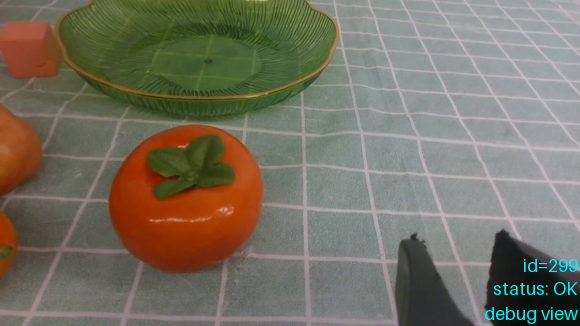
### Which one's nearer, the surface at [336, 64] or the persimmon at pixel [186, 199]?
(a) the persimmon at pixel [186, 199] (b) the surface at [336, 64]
a

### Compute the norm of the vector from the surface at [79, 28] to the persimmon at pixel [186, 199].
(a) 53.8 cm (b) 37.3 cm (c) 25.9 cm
c

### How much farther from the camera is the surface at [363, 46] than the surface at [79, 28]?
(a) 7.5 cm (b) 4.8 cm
a

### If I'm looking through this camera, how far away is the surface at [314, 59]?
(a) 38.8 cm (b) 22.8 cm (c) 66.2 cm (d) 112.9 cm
a

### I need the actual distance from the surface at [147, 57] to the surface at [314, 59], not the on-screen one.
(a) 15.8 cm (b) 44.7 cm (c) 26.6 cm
a

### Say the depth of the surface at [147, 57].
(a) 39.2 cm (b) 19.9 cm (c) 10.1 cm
a

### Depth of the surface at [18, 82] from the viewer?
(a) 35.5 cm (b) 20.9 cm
a

